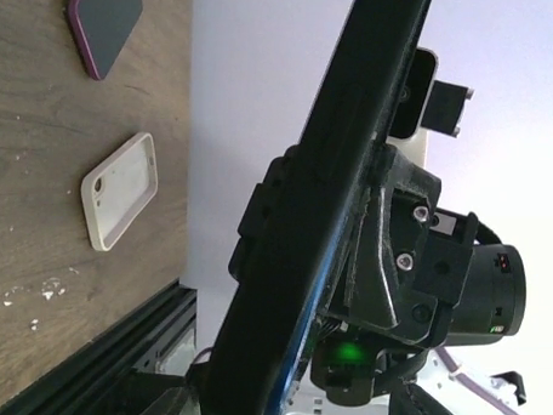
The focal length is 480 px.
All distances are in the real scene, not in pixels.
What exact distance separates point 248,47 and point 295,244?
74.2 centimetres

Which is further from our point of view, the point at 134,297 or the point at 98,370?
the point at 134,297

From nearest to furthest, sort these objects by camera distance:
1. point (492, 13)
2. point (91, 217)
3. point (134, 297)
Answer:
point (91, 217) → point (134, 297) → point (492, 13)

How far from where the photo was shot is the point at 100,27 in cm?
43.0

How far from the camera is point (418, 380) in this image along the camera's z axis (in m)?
0.355

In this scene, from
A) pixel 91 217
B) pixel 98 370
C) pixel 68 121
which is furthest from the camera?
pixel 98 370

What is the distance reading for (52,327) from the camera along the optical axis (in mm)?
385

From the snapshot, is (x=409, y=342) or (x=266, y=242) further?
(x=409, y=342)

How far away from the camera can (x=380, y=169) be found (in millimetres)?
131

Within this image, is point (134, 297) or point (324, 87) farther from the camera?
point (134, 297)

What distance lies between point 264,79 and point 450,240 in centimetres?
61.7

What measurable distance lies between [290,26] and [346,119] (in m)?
0.736

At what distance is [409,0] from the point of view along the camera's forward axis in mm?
85

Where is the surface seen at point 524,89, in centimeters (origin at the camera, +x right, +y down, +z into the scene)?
(38.4, -18.3, 73.1)

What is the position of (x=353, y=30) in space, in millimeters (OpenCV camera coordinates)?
(14, -32, 87)

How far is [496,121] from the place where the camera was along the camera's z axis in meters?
0.740

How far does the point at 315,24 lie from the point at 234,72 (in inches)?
5.83

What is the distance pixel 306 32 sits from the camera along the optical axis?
0.768m

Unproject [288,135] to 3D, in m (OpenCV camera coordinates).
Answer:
(0.019, -0.117, 0.784)

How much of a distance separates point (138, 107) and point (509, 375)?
485mm

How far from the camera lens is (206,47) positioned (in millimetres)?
782

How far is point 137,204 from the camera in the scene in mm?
537

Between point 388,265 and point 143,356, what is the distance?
47.3cm
